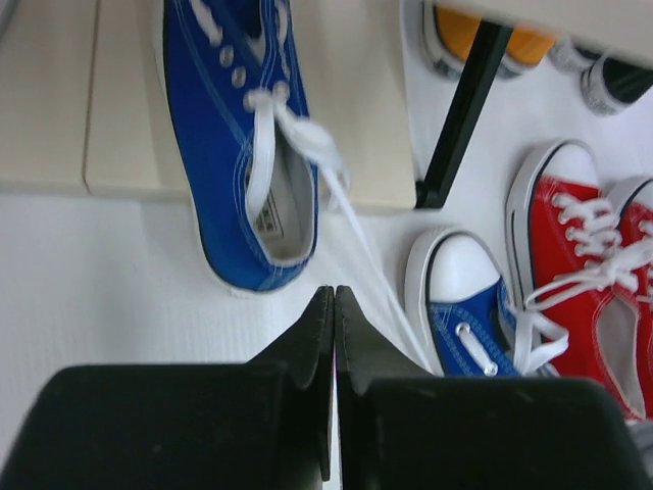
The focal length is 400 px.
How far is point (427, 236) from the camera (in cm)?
31.2
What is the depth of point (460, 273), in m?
0.30
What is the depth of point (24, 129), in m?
0.23
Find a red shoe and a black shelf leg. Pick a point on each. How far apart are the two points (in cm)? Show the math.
Red shoe: at (572, 271), depth ≈ 33.3 cm
Black shelf leg: at (493, 36), depth ≈ 26.3 cm
Offset in the image plane ≈ 18.7 cm
Depth offset = 33.3 - 26.3 = 7.0 cm
Straight-line distance = √(offset in the image plane² + depth offset²) = √(18.7² + 7.0²) = 20.0 cm
